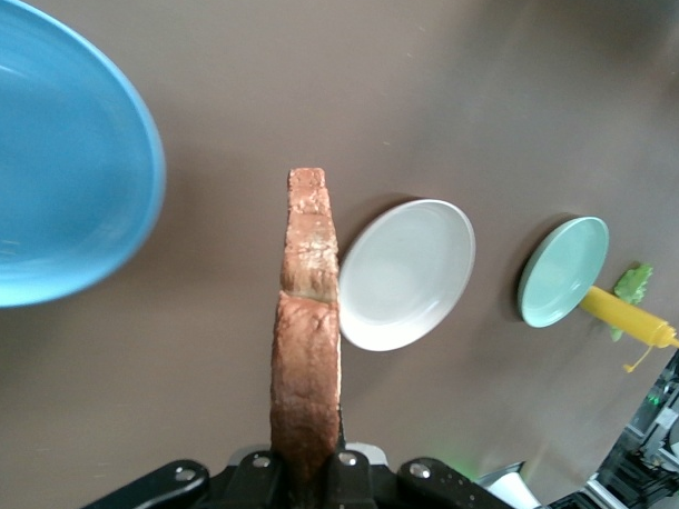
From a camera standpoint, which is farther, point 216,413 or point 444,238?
point 444,238

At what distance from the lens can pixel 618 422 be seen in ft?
4.355

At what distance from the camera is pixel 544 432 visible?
40.63 inches

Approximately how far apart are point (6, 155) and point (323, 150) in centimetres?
24.1

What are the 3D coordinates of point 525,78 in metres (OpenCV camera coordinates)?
(0.213, -0.202, 0.494)

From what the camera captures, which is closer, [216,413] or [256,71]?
[256,71]

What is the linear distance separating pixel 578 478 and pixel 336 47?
155.1 centimetres

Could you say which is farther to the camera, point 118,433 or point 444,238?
point 444,238

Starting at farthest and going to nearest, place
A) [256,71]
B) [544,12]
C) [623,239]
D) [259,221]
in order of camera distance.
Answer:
[623,239] > [544,12] > [259,221] > [256,71]

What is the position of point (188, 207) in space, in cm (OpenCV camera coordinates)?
(-12.8, -4.0, 36.5)

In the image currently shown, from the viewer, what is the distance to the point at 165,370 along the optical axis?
42.2 cm

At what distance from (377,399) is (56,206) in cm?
47.5

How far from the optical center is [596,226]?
67.1 centimetres

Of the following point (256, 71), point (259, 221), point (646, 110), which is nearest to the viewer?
point (256, 71)

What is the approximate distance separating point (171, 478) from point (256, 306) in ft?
1.118

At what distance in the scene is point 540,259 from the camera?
63.1 cm

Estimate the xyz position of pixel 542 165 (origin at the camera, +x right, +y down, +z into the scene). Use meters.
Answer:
(0.272, -0.120, 0.577)

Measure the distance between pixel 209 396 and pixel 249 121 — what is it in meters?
0.292

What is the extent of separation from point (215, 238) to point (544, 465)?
3.808 ft

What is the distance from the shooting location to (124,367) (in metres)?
0.398

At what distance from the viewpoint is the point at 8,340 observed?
33.8cm

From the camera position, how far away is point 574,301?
747mm

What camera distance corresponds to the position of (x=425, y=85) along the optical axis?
43.2 centimetres
